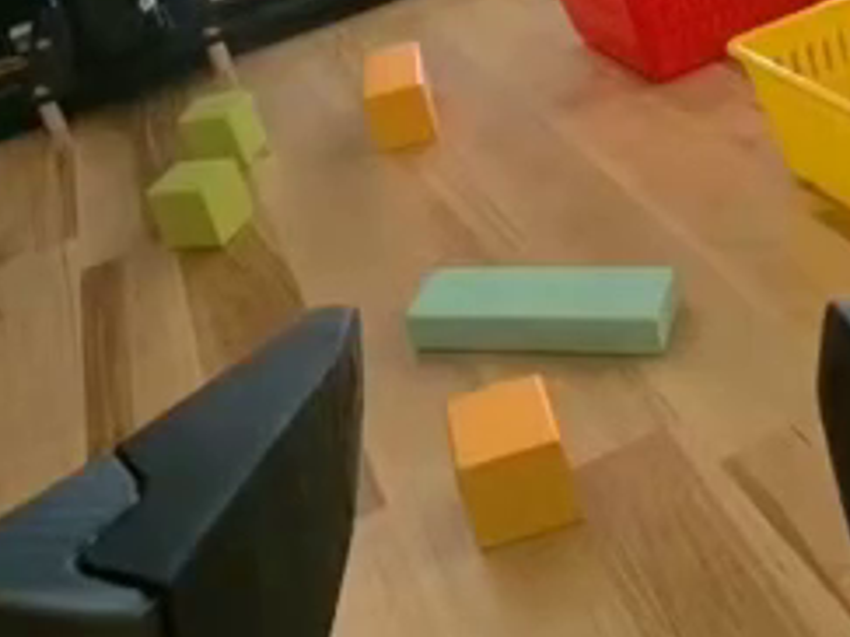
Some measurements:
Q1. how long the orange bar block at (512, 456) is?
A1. 4.2 centimetres

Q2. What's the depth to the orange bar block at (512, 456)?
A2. 29.3 centimetres

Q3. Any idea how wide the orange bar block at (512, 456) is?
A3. 2.7 centimetres

